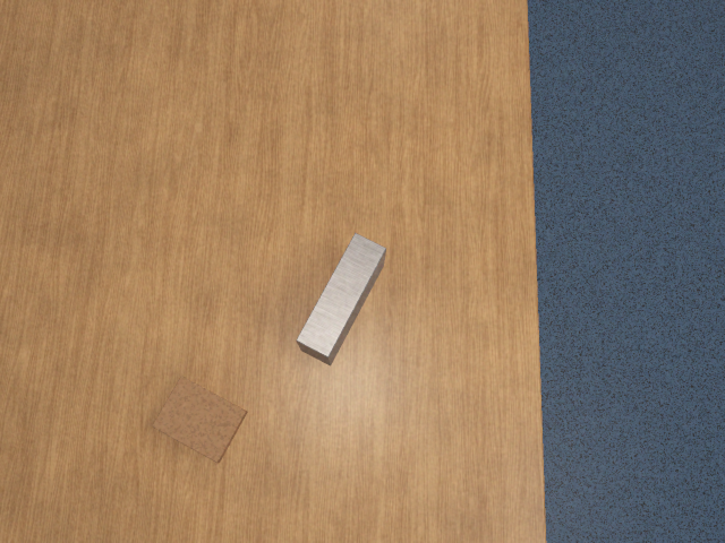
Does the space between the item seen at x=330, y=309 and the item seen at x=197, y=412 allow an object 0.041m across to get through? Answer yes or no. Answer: yes
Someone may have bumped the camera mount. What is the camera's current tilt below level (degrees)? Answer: ~75 deg
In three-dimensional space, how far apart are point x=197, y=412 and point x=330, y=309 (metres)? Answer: ~0.184m
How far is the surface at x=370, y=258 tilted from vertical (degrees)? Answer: ~89 deg
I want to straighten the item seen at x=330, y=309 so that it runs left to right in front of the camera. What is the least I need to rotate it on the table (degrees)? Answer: ~63 deg
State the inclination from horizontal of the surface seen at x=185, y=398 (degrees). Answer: ~0 deg
